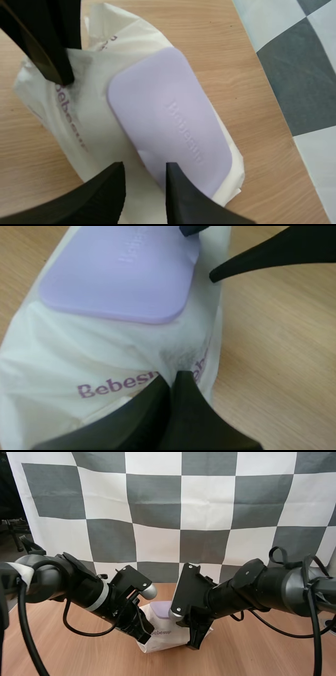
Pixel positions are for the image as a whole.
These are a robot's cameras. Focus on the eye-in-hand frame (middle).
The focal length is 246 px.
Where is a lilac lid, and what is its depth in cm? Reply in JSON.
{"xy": [120, 259], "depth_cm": 12.5}
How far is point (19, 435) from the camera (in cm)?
11.2
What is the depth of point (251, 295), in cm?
25.0
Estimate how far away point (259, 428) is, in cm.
20.7
